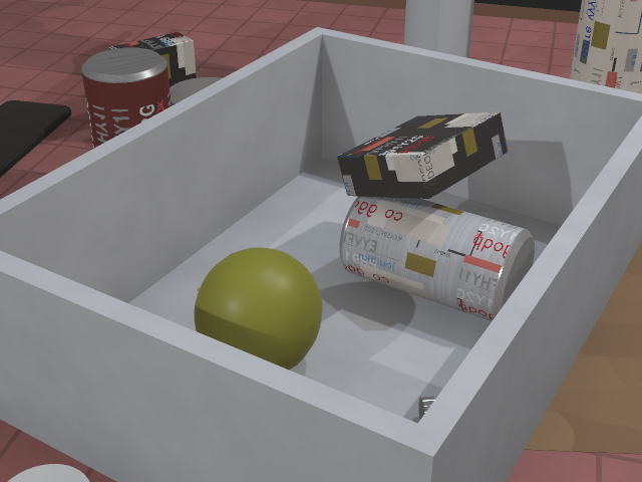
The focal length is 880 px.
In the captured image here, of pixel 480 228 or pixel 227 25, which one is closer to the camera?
pixel 480 228

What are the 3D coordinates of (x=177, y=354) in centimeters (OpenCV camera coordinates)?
(-6.6, 5.2, 40.1)

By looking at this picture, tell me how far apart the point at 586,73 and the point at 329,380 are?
0.415 m

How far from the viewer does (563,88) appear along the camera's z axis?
2.151ft

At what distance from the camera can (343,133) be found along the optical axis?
2.569 ft

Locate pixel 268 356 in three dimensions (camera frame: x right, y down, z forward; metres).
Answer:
(-0.031, 0.068, 0.514)

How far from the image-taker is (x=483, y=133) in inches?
23.53

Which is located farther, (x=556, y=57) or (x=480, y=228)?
(x=556, y=57)

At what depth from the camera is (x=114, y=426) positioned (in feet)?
1.512

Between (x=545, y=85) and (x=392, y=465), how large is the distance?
39.4 centimetres

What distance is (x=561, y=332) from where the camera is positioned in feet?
1.656

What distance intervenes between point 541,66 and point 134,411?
2.360 feet

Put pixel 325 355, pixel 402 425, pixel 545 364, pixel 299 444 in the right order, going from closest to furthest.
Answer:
pixel 402 425
pixel 299 444
pixel 545 364
pixel 325 355

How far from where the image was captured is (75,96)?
0.934m

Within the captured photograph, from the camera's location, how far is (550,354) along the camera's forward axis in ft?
1.623

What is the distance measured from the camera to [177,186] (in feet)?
2.071

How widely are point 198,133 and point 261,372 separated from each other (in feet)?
0.956
